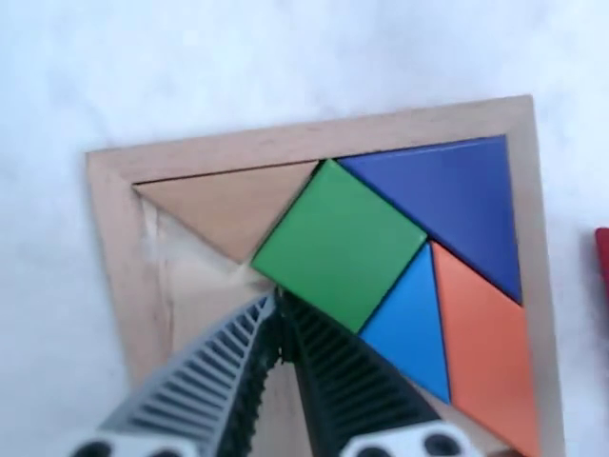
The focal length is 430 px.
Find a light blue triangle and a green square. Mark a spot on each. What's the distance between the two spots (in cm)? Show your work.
Light blue triangle: pixel (409, 323), depth ≈ 12.1 cm
Green square: pixel (339, 243), depth ≈ 11.7 cm
Difference across the image ≈ 3.0 cm
Depth difference = 12.1 − 11.7 = 0.4 cm
Straight-line distance = √(difference across the image² + depth difference²) = √(3.0² + 0.4²) = 3.0 cm
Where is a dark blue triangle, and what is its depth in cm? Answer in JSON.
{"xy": [447, 199], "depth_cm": 11.9}
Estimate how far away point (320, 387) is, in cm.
9.2
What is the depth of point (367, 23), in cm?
12.3
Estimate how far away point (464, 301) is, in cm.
12.2
